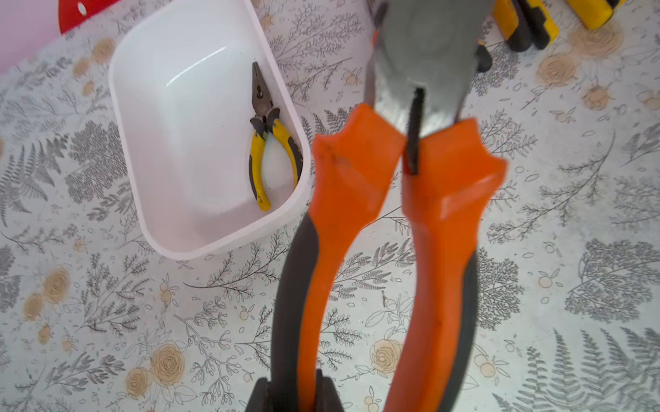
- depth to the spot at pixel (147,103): 30.0 centimeters
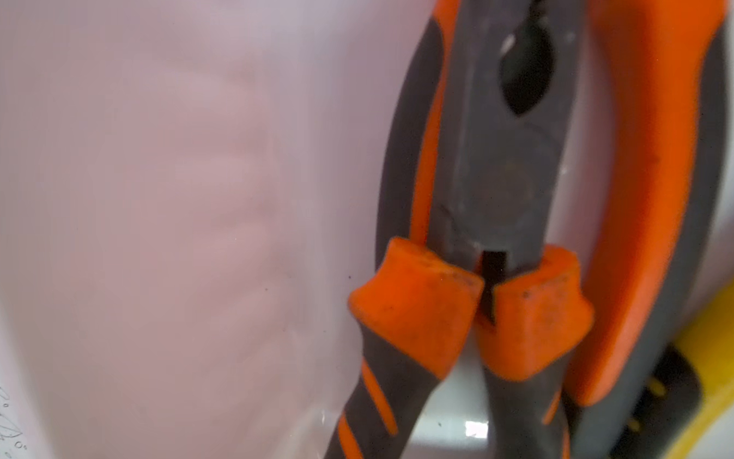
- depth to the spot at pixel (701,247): 6.4 centimeters
